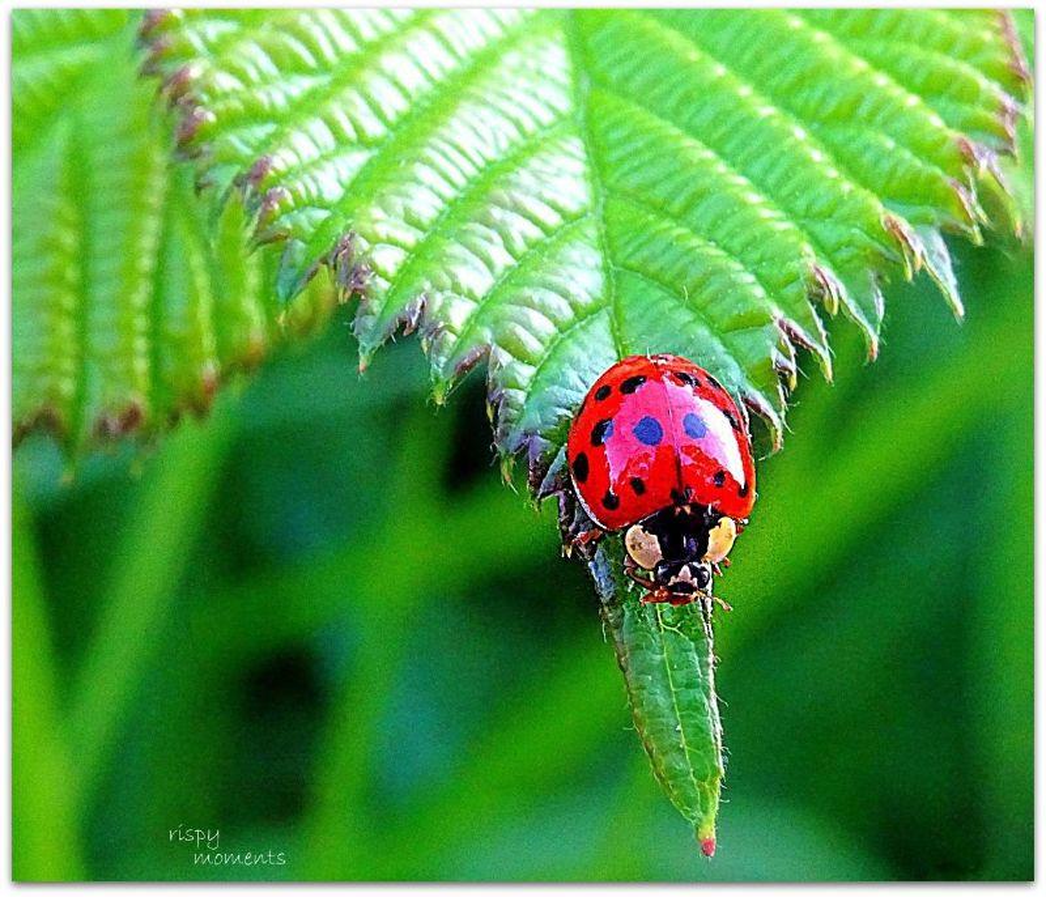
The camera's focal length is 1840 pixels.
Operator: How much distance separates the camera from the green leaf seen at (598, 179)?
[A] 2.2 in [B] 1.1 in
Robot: A
